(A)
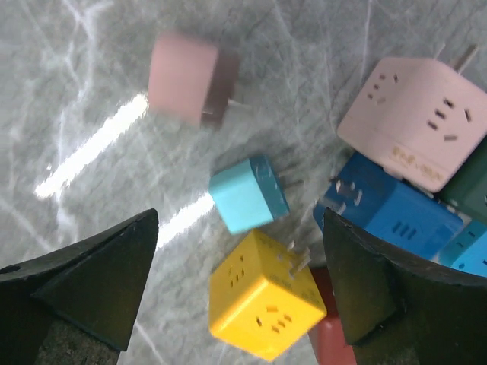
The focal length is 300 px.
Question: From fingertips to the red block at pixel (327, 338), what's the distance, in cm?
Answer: ~13.3cm

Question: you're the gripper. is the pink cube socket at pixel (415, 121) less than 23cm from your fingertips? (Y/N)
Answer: Y

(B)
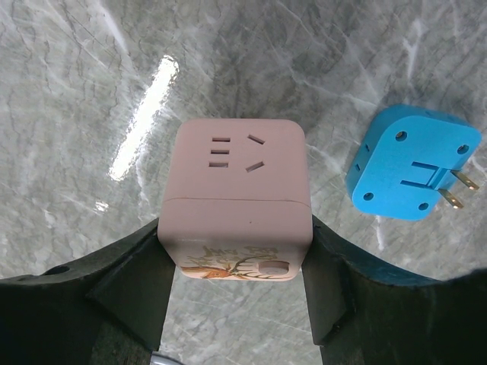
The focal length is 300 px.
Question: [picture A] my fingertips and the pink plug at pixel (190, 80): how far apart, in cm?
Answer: ~7.1cm

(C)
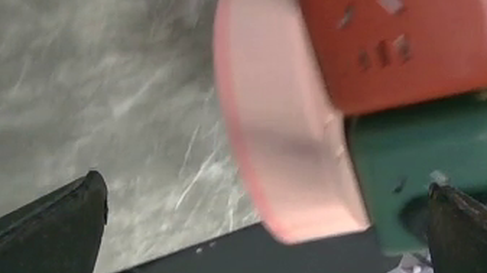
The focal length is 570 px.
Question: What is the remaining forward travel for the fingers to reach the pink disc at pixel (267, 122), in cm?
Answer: ~3.2cm

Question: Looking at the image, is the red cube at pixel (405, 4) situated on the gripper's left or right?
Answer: Right

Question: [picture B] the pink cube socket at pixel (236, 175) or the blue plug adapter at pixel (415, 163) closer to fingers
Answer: The pink cube socket

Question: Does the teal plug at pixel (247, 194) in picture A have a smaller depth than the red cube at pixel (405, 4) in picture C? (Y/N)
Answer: N

